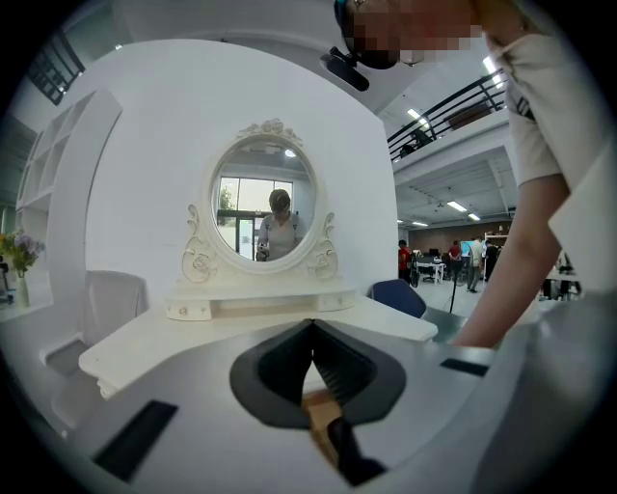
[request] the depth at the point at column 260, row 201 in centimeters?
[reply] 58.9 centimetres
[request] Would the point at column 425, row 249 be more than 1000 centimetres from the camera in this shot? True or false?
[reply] false
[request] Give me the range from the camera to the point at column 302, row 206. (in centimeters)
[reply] 64.5 centimetres
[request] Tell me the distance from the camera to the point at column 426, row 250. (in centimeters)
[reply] 462.3 centimetres
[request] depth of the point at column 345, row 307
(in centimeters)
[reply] 57.3 centimetres
